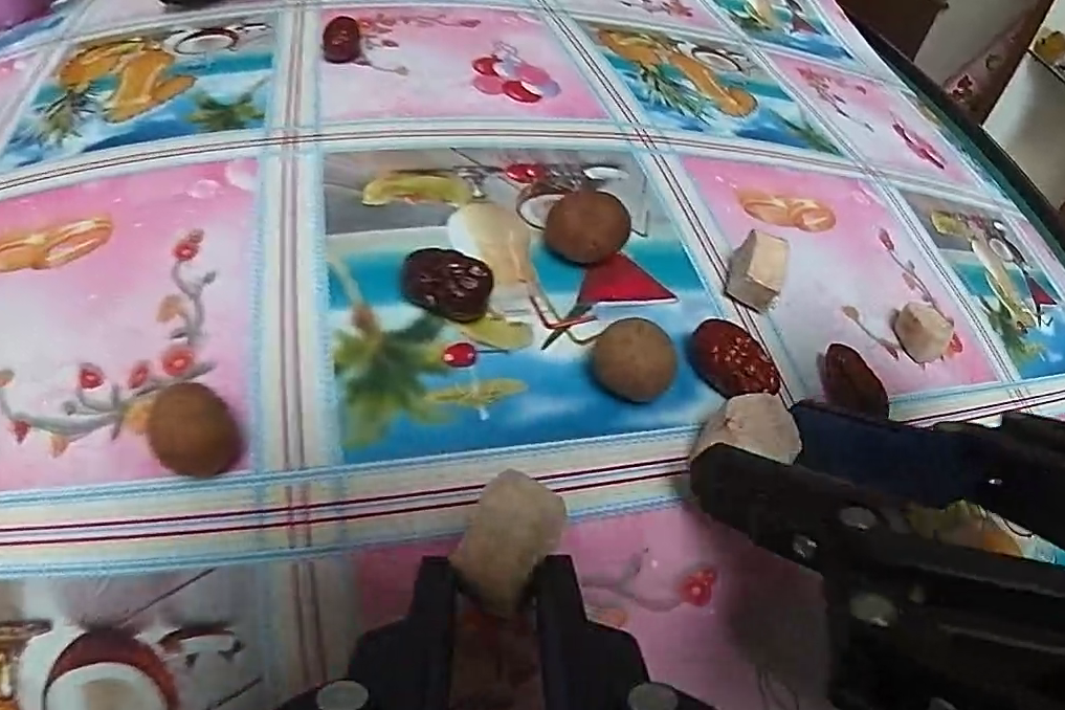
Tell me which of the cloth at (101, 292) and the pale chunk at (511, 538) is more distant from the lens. the cloth
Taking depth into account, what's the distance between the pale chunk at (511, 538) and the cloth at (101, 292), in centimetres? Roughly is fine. 15 centimetres
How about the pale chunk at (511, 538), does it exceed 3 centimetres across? no
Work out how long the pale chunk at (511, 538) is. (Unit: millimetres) 23 millimetres
